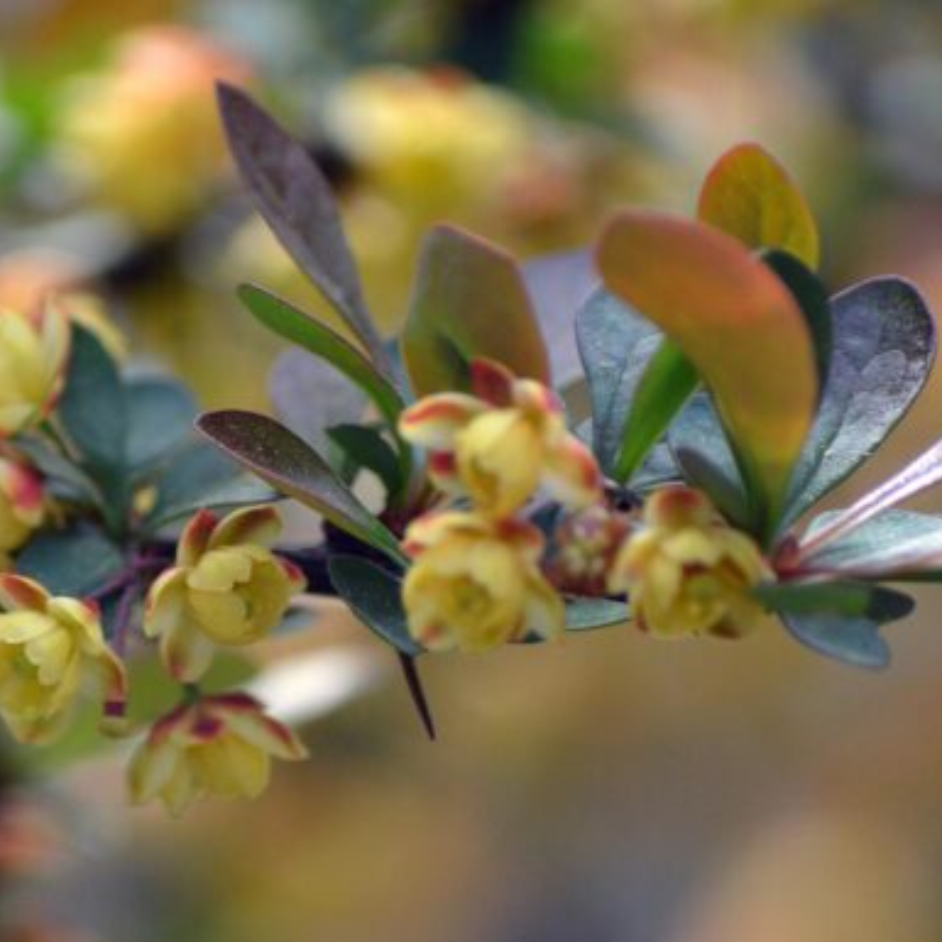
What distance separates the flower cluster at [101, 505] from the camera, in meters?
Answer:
0.165 m
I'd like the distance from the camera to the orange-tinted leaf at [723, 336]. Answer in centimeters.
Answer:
13.7 cm
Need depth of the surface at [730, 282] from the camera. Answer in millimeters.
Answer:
134 mm
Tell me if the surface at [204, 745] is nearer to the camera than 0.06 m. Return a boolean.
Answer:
False
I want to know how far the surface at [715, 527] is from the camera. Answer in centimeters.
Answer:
14.2 cm
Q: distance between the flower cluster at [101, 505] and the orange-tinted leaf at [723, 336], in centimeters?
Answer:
4.6 cm
